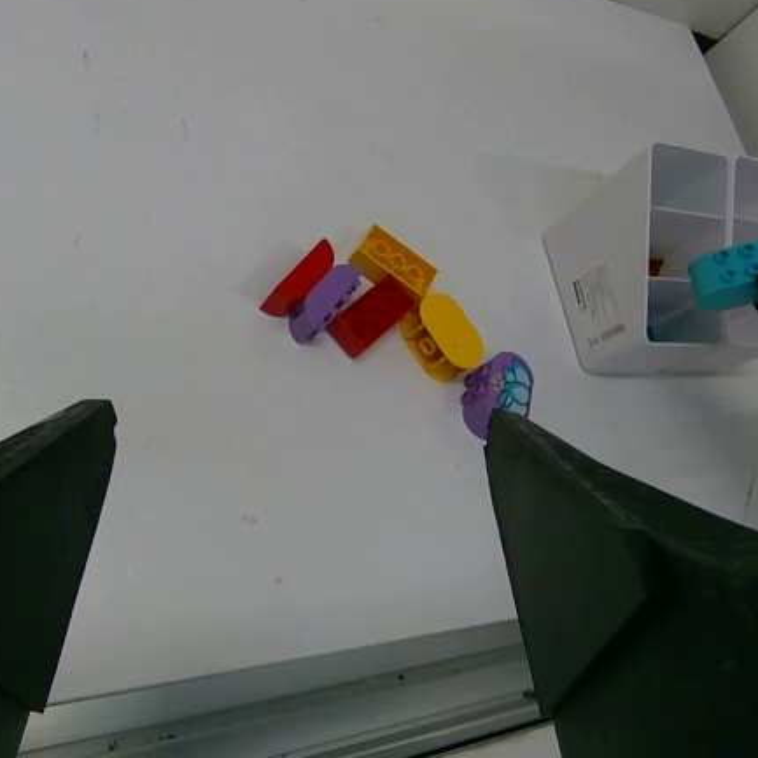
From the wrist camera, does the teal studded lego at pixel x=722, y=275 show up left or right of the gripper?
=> Right.
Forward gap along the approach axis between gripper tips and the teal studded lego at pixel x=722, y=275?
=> 10.4 inches.
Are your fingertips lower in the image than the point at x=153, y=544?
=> No.
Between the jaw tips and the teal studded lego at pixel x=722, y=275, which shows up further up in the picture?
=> The teal studded lego at pixel x=722, y=275.
